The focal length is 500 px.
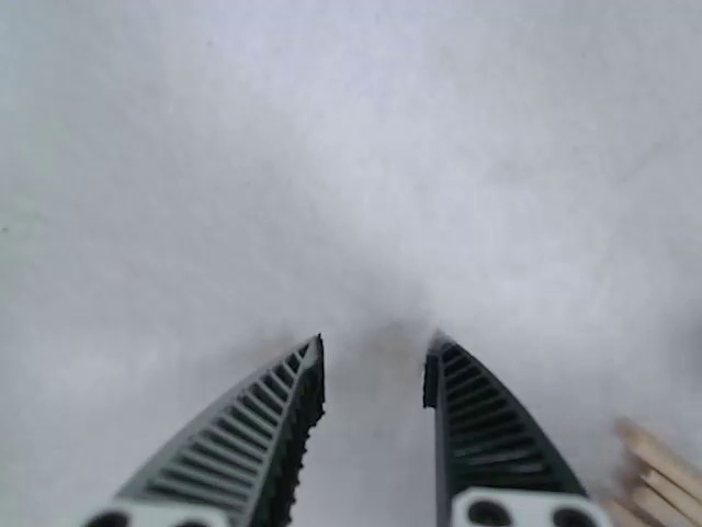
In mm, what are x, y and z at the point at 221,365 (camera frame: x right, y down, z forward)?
(-27, 24, 113)

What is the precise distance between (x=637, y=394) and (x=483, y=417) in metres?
0.05

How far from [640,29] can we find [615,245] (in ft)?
0.14

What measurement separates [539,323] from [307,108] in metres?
0.07

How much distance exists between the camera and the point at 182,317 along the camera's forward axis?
0.11 metres

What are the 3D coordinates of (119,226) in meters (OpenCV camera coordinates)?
(-0.047, -0.006, 0.107)

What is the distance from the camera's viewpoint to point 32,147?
104 millimetres

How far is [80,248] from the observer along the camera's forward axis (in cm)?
10.8

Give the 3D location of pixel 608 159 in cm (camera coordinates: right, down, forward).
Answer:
(5.5, -2.0, 10.3)

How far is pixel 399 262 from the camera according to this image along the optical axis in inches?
4.25

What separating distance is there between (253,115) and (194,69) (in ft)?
0.05

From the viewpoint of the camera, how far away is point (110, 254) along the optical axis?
10.8 centimetres

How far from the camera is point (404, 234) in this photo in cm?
10.7

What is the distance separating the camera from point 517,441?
8.6cm

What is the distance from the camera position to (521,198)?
10.5cm

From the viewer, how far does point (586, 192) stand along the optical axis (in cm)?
10.5

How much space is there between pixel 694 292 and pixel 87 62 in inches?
5.38

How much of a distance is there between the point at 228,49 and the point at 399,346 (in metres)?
0.07
